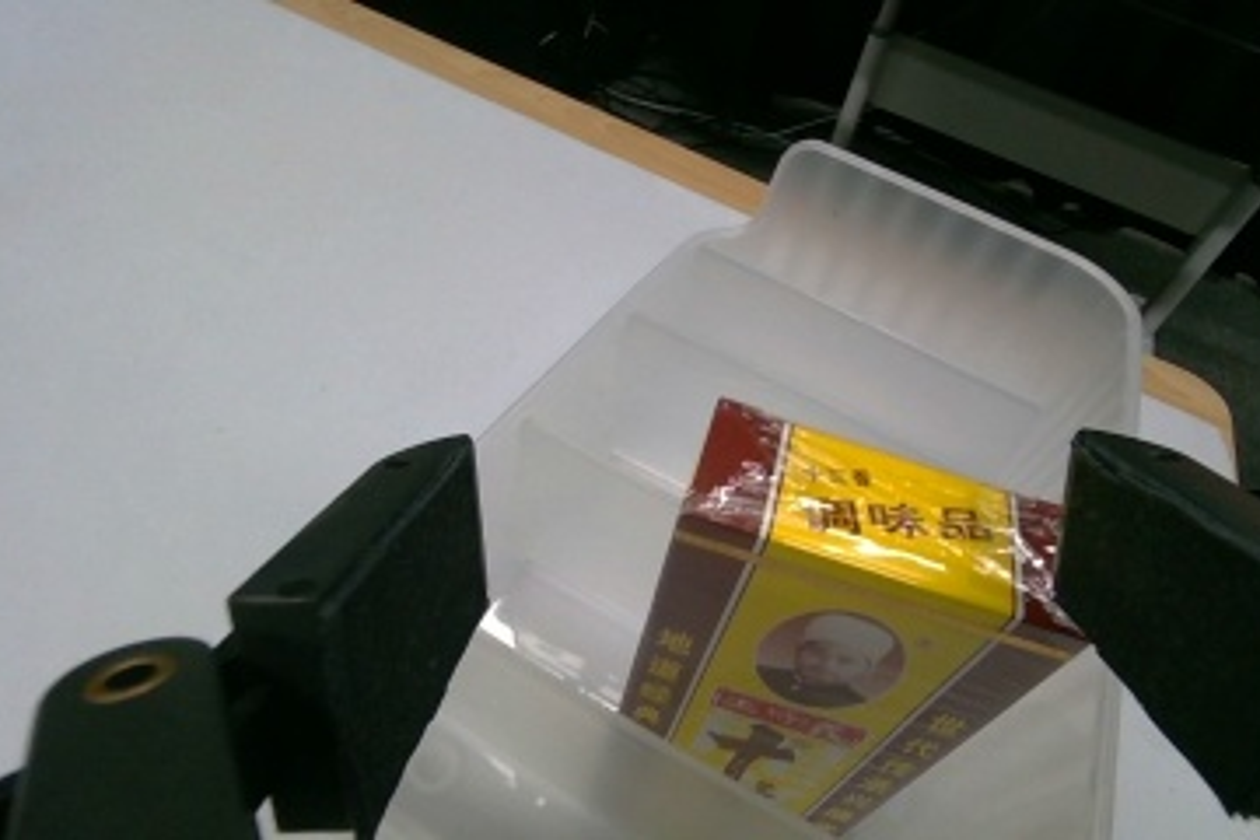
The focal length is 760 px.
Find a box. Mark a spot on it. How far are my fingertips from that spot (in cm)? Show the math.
Where the fingertips would meet: pixel (765, 463), depth ≈ 11.2 cm
Box: pixel (859, 624), depth ≈ 11.2 cm
Forward = object depth - fingertip depth = 11.2 - 11.2 = 0.0 cm
Right of the fingertips ≈ 1.4 cm
Down from the fingertips ≈ 2.4 cm
Straight-line distance = √(forward² + right² + down²) = √(0.0² + 1.4² + 2.4²) = 2.8 cm
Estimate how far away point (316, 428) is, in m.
0.251
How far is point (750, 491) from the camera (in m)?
0.107
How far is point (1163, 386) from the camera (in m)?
0.408
